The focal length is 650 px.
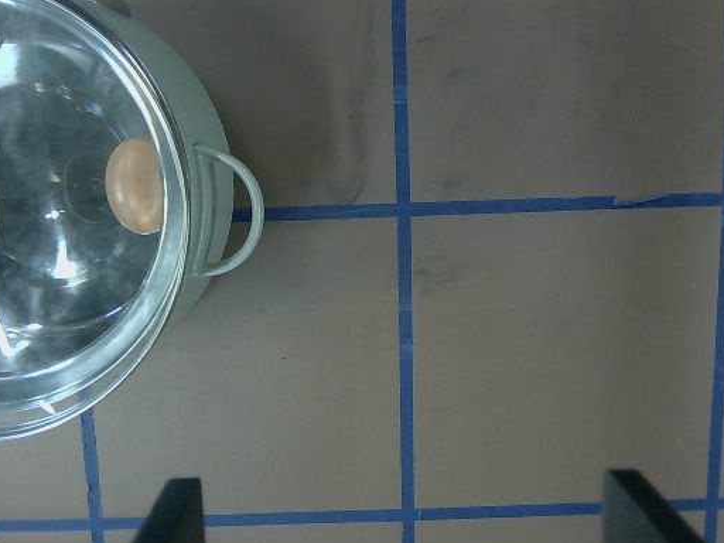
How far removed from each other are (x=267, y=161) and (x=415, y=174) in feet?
0.349

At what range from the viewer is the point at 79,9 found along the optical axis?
0.322 metres

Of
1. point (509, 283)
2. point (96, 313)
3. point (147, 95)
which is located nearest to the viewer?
point (147, 95)

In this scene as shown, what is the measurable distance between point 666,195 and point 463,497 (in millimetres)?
273

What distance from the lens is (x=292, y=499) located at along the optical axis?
0.514 m

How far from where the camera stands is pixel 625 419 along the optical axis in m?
0.504

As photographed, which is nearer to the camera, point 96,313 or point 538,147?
point 96,313

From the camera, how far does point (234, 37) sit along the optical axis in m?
0.451

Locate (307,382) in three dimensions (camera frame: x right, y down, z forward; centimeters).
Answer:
(-4.1, 8.4, 49.7)

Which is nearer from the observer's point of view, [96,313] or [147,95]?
[147,95]

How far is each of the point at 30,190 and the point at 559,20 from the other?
378 mm

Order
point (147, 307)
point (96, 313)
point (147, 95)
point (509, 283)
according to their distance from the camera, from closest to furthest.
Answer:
point (147, 95) → point (147, 307) → point (96, 313) → point (509, 283)

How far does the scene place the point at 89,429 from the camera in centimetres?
50.3

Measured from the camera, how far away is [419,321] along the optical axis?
489 millimetres

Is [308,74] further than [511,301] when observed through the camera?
No

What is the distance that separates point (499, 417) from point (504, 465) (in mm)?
39

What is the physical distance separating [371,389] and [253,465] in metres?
0.109

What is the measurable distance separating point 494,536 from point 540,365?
0.142 metres

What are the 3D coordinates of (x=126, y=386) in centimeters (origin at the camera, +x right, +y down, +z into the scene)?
(-17.8, 8.7, 49.7)

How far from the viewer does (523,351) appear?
0.494m

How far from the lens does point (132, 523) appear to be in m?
0.517

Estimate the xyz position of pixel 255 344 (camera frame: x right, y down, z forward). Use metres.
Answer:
(-0.080, 0.054, 0.491)

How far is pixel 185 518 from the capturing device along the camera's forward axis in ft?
0.429
